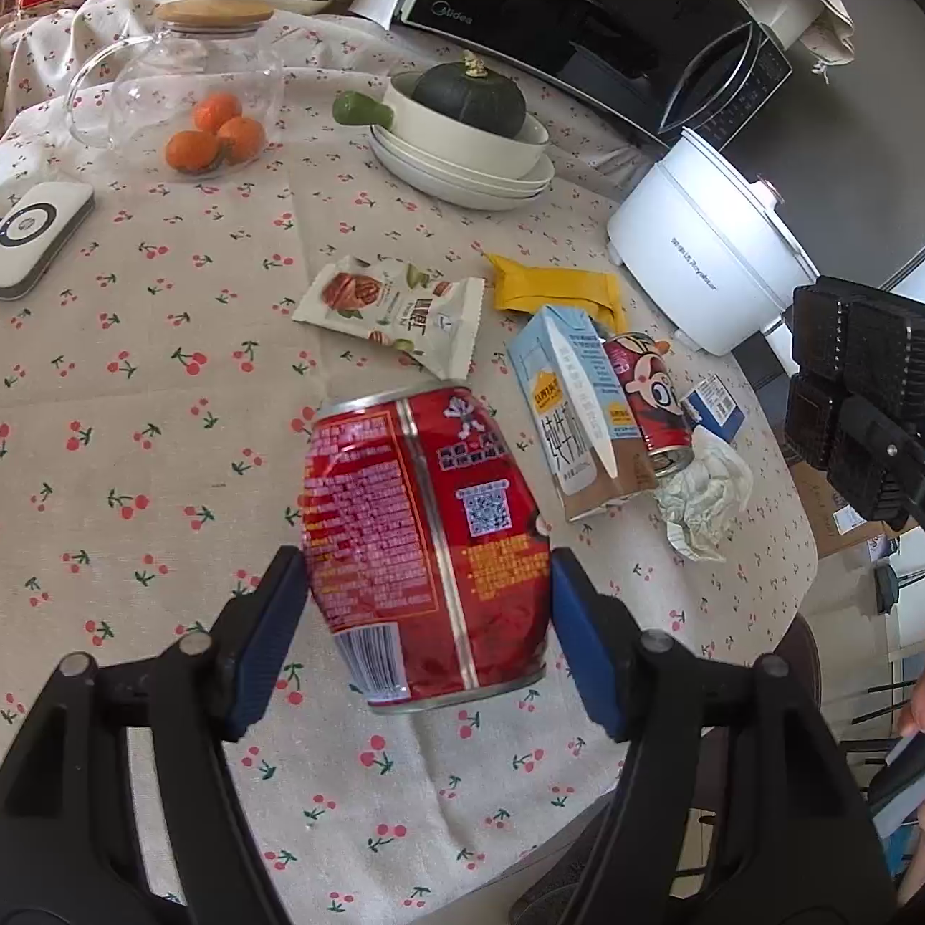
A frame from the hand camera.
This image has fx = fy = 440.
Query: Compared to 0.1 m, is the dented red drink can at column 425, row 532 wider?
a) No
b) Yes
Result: a
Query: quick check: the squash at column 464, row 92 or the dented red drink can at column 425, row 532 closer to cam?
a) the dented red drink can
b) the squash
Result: a
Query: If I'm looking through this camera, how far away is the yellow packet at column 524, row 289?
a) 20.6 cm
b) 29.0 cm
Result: b
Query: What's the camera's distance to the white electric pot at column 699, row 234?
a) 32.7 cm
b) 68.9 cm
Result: a
